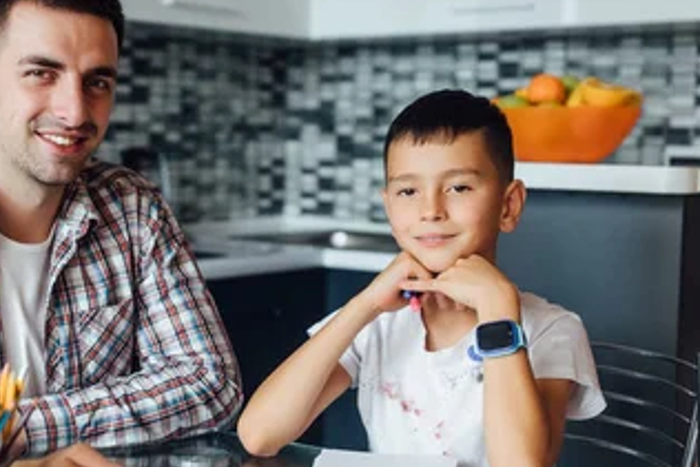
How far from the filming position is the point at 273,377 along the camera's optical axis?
4.99 ft

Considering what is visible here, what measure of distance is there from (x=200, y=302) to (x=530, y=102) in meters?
0.80

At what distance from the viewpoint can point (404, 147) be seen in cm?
152

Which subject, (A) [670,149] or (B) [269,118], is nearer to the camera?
(A) [670,149]

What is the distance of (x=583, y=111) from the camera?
2.16m

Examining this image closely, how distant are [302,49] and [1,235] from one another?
2330 millimetres

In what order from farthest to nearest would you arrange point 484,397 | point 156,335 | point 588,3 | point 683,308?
1. point 588,3
2. point 683,308
3. point 156,335
4. point 484,397

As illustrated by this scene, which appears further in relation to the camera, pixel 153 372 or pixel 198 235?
pixel 198 235

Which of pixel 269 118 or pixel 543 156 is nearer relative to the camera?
pixel 543 156

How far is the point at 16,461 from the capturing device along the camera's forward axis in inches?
46.0

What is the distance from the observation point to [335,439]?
2.96m

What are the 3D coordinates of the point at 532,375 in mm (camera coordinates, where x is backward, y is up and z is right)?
(-1431, -161, 206)

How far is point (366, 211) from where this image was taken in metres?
3.77

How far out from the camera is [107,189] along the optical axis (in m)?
1.76

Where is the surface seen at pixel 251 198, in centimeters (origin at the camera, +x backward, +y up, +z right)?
(-386, 11, -31)

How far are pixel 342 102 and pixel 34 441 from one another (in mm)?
2467

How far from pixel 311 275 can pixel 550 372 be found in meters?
1.59

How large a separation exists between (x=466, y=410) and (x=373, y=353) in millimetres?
163

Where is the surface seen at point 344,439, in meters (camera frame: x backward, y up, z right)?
(-2.96, -0.49, -0.01)

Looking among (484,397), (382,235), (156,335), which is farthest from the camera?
(382,235)

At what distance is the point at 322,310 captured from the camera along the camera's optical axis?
309 centimetres

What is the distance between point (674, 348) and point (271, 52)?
6.78 ft

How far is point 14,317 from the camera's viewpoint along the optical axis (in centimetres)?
162
